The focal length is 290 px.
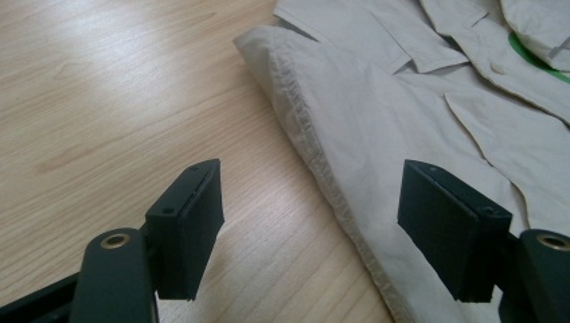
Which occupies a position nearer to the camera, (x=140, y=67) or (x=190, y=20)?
(x=140, y=67)

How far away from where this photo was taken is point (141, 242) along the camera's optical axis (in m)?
0.06

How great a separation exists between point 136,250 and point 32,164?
0.11 metres

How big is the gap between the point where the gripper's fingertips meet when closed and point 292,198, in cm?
2.6

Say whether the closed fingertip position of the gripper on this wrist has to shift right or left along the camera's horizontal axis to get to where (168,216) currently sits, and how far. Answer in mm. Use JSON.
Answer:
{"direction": "left", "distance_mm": 36}

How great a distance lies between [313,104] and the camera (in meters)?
0.12

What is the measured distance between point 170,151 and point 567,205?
19.5cm

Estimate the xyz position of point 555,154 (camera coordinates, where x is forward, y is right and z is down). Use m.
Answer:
(0.157, 0.148, -0.004)

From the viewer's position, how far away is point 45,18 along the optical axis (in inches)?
7.48

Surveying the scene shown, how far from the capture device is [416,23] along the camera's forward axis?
0.22 m

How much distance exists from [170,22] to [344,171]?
0.17 m

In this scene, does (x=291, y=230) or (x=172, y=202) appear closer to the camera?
(x=172, y=202)

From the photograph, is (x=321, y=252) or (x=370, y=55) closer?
(x=321, y=252)

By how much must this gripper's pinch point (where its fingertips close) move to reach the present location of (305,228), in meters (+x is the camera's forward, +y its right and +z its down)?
(0.015, -0.001, 0.023)

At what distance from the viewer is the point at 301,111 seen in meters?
0.13

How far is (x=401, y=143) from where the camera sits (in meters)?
0.14

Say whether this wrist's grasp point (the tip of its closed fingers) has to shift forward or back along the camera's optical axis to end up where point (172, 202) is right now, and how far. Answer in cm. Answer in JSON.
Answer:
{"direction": "back", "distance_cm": 4.2}

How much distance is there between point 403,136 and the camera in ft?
0.47

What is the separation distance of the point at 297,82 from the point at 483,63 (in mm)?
142

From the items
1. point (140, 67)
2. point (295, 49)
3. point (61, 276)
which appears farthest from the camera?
point (140, 67)

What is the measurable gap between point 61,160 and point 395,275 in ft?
0.51

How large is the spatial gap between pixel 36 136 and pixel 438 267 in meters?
0.18

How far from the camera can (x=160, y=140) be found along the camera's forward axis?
5.74 inches

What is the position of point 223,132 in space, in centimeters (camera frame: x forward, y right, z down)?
(15.3, -3.1, -1.5)

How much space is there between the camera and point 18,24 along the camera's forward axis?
183 mm

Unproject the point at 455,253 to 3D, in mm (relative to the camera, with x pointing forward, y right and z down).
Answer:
(72, 43, 23)

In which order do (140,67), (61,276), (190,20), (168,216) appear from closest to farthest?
(168,216) < (61,276) < (140,67) < (190,20)
